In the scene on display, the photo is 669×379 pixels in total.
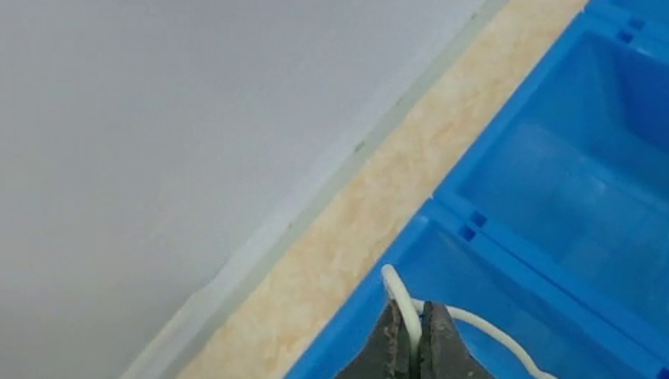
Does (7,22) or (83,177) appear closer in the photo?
(7,22)

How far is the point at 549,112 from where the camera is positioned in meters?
0.394

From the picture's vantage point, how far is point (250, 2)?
0.464m

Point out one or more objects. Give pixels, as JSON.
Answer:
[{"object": "white cable", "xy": [398, 286]}]

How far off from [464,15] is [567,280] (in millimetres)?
333

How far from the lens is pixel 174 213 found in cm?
52.5

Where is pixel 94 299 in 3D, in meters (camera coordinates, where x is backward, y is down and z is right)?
(-0.526, 0.090, -0.192)

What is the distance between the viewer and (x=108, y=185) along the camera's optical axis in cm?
47.9

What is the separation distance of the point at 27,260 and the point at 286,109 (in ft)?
0.733

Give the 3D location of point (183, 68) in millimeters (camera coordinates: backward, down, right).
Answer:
(-462, -84, -104)

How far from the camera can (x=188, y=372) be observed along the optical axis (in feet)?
1.851

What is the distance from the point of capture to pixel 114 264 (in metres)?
0.520

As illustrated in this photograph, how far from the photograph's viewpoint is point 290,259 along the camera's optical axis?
56.1cm

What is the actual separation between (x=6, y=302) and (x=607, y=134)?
46.2cm

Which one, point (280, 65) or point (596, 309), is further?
point (280, 65)

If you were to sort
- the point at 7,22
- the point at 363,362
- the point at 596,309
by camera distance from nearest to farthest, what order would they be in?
the point at 363,362, the point at 596,309, the point at 7,22

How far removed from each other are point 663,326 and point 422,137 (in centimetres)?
25.5

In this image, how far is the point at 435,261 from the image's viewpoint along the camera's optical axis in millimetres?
393
